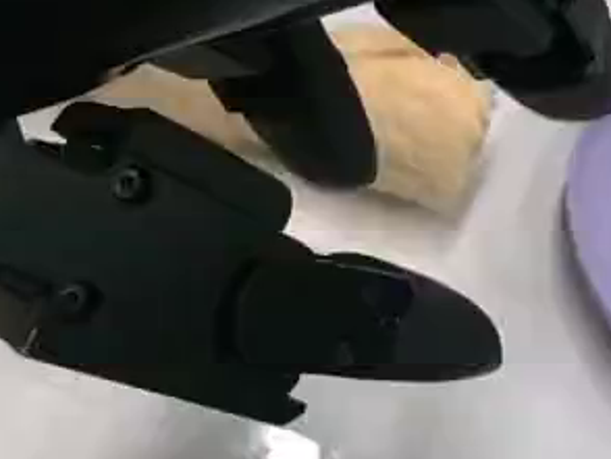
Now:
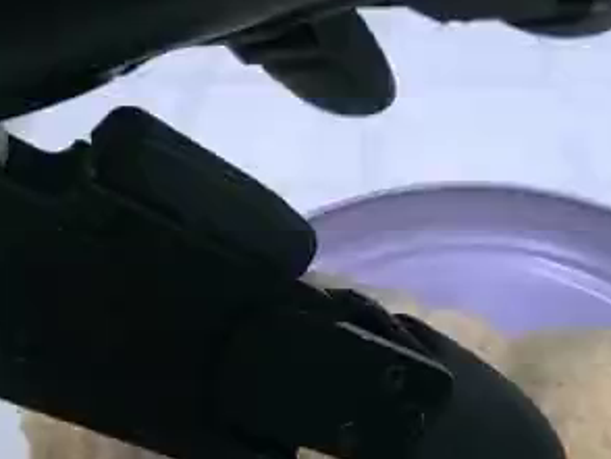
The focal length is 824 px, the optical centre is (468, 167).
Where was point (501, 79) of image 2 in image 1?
out of view
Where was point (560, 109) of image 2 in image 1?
out of view
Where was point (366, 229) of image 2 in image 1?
out of view
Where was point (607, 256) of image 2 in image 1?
out of view
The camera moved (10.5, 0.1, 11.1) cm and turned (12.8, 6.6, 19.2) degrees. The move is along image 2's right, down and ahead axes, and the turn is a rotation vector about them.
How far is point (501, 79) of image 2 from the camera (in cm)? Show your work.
In image 1: out of view, so can't triangulate
Depth ≈ 42.8 cm
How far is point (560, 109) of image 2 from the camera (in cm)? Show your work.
In image 1: out of view, so can't triangulate
Depth ≈ 40.5 cm
